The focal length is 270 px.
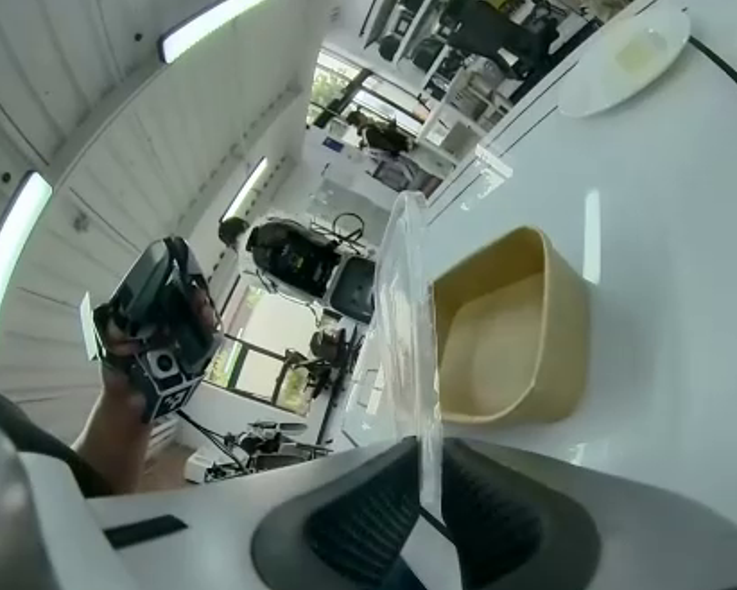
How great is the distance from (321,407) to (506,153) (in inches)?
206.51

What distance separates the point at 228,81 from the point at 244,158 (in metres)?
1.23

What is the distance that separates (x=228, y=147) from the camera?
356.5cm

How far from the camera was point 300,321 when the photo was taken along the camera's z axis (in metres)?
5.63

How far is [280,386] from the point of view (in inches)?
205.09

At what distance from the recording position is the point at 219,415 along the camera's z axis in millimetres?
4834

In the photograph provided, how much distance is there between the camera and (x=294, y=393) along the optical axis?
5.21 meters

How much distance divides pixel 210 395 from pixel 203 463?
1718 millimetres

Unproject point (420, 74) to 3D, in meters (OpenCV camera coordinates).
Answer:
(0.534, -2.806, 2.881)

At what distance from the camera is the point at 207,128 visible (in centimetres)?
285.2

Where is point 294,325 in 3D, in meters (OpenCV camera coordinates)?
(-1.510, 0.613, 5.589)

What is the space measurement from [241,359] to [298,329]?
1295mm

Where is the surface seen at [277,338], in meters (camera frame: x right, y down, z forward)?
(-1.858, 0.851, 5.479)

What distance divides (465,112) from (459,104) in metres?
0.10

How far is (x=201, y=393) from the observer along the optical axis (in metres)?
4.86

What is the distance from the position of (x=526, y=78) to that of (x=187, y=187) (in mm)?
3854

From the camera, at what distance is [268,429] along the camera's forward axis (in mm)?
3789

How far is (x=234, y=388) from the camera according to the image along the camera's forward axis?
5111 mm
